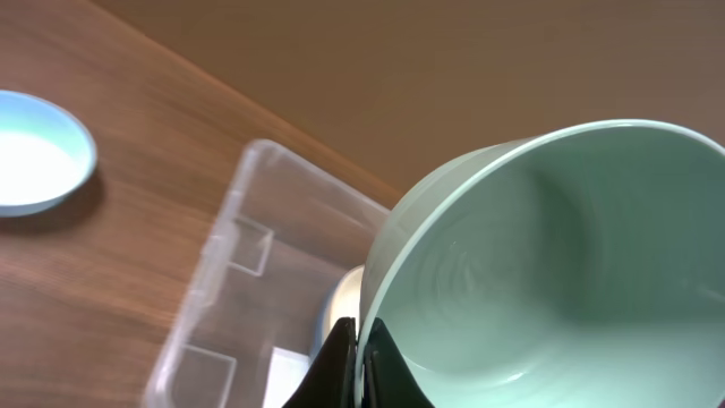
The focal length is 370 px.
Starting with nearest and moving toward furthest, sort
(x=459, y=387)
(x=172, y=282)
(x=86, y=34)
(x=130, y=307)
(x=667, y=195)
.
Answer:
(x=667, y=195) < (x=459, y=387) < (x=130, y=307) < (x=172, y=282) < (x=86, y=34)

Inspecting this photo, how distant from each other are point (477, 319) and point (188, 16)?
557 mm

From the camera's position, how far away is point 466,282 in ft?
0.447

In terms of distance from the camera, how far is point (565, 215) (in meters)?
0.127

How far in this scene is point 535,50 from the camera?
1.658ft

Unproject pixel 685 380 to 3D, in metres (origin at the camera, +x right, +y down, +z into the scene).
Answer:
(0.102, 0.055, 0.115)

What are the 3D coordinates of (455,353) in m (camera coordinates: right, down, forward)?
(0.035, 0.057, 0.140)

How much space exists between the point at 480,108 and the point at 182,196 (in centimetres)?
45.3

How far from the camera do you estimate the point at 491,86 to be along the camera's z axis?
1.816 feet

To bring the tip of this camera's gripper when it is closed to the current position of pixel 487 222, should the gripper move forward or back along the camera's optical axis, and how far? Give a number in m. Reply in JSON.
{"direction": "forward", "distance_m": 0.033}

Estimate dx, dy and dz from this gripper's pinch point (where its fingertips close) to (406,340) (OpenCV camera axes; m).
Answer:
(0.017, 0.016, 0.039)

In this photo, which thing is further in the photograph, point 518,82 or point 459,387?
point 518,82

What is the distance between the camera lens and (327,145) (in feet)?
2.177

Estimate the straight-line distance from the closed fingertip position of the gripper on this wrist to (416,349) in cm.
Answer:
5.1

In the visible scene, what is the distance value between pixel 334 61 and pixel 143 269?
0.372m

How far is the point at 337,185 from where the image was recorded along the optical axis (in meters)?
0.427

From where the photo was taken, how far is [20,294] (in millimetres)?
307

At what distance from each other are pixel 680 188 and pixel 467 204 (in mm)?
60

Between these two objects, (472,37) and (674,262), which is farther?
(472,37)

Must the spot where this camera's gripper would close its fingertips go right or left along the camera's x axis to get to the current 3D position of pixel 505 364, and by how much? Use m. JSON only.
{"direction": "right", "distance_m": 0.055}

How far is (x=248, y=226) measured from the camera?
0.478 meters

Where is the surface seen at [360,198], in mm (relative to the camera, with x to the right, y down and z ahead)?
(-3, -7, 443)

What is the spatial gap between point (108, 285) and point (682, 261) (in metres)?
0.422

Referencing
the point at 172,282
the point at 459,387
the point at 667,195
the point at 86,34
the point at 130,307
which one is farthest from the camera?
the point at 86,34

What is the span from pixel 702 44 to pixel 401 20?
398mm

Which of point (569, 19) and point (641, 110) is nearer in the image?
point (569, 19)

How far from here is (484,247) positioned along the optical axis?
0.132m
